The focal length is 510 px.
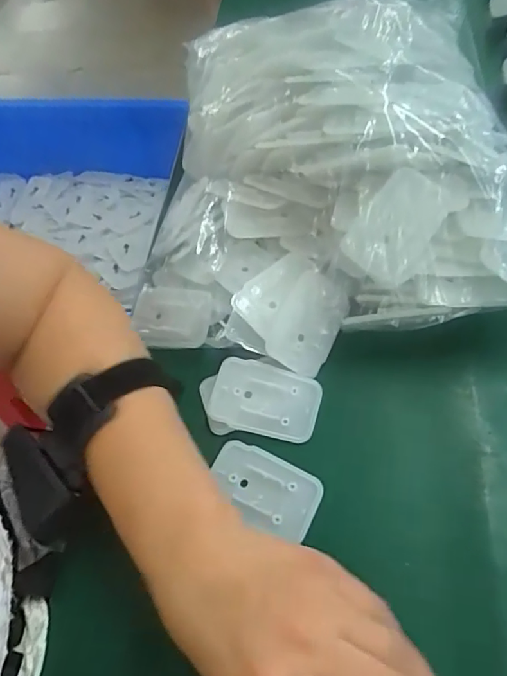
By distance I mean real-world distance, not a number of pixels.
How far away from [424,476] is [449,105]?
234 mm

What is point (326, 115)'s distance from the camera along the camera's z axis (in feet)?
1.101

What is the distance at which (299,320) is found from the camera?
0.349m

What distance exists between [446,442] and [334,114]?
0.223 m

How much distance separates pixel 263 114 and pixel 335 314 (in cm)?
15.9

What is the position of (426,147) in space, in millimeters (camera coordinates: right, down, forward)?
(107, -118, 307)

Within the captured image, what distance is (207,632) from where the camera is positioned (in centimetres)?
23.1

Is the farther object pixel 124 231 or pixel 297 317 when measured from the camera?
pixel 124 231

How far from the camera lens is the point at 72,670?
12.30 inches

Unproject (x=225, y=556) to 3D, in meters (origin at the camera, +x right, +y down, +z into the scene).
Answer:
(-0.012, 0.100, 0.243)

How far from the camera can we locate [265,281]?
0.359 m

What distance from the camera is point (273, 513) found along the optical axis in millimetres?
310

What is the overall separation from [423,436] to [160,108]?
0.606 metres

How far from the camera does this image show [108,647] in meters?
0.318

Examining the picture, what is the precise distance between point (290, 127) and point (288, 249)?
8.5cm

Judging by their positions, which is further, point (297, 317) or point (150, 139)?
point (150, 139)

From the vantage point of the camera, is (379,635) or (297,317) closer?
(379,635)

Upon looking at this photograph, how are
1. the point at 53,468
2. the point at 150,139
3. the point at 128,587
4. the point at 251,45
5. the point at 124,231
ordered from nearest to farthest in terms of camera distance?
the point at 53,468
the point at 128,587
the point at 251,45
the point at 124,231
the point at 150,139

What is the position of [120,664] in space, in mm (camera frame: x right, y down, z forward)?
(-77, 189, 315)

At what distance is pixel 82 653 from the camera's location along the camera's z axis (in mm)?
316

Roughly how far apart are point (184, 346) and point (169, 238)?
9.0 centimetres

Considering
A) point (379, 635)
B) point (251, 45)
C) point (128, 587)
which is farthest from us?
point (251, 45)

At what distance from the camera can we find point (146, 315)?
1.275 feet
